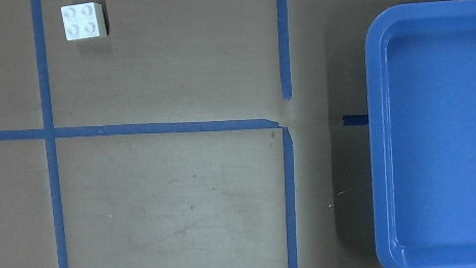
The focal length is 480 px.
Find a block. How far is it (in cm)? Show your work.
Position in the image: (83, 19)
Edge pixels: (64, 24), (103, 18)
Apparent size = sqrt((103 - 64)^2 + (24 - 18)^2) = 39 px
True size: about 3.8 cm
Depth = focal length * true size / apparent size = 480 * 3.8 / 39 = 46.8 cm
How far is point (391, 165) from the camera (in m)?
0.485
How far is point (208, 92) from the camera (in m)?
0.479
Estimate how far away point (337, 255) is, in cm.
49.8
